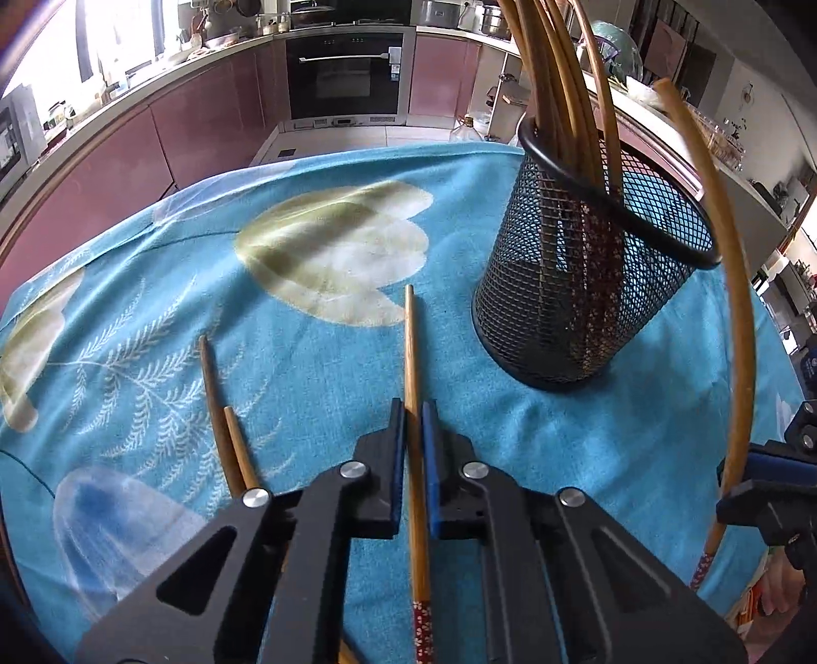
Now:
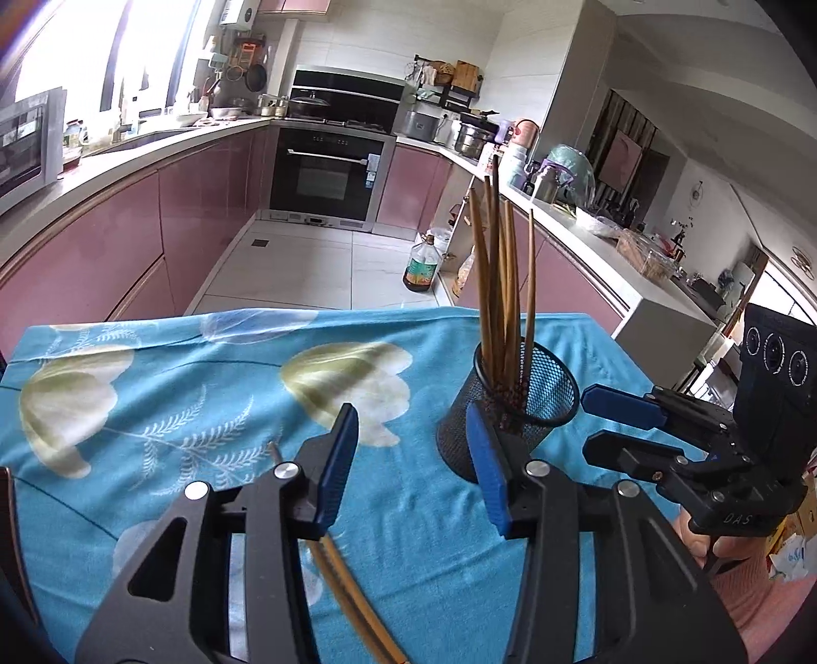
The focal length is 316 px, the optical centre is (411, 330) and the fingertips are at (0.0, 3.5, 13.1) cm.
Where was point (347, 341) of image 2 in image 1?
[337, 186]
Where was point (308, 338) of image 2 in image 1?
[280, 190]
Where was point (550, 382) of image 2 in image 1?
[659, 205]
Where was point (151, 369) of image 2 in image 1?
[98, 279]
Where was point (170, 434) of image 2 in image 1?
[99, 351]
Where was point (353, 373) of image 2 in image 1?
[338, 222]
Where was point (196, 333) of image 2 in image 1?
[148, 223]
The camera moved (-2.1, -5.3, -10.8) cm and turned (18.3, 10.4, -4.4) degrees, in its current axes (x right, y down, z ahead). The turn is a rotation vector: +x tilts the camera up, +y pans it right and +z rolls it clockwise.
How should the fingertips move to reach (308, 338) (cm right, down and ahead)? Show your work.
Same point in image 1: (280, 190)
Lens distortion: too large to triangulate
Estimated depth: about 30.7 cm
Right of the camera: about -10.4 cm
Down from the camera: about 0.8 cm
Offset = (right, down, depth) - fingertips = (-10.4, 0.8, 30.7) - (0.0, 3.5, 13.1) = (-10.4, -2.7, 17.6) cm
Between the fingers? no
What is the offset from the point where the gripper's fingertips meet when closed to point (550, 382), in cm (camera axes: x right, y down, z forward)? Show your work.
Same point in image 1: (659, 205)
Lens distortion: too large to triangulate
Estimated depth: about 24.4 cm
Right of the camera: about 11.7 cm
Down from the camera: about 4.4 cm
Offset = (right, down, depth) - fingertips = (11.7, 4.4, 24.4) - (0.0, 3.5, 13.1) = (11.7, 0.9, 11.3) cm
Between the fingers? no
